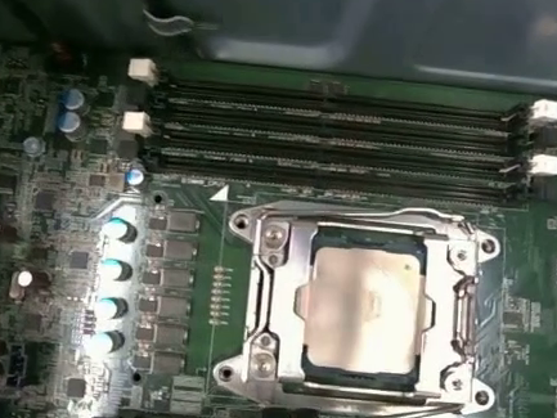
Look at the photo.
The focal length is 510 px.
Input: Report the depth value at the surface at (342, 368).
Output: It's 17.8 centimeters away.
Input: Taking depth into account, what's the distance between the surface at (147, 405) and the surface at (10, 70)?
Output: Straight line: 13.8 centimeters.
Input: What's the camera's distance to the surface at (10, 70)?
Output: The surface at (10, 70) sits about 19.6 centimeters away.
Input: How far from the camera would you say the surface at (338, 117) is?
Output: Roughly 19.8 centimeters from the viewpoint.
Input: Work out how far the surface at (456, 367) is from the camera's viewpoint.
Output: I'd estimate 18.2 centimeters.
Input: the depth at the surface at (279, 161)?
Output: The depth is 19.5 centimeters.
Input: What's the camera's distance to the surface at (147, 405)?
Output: The camera is 17.8 centimeters from the surface at (147, 405).
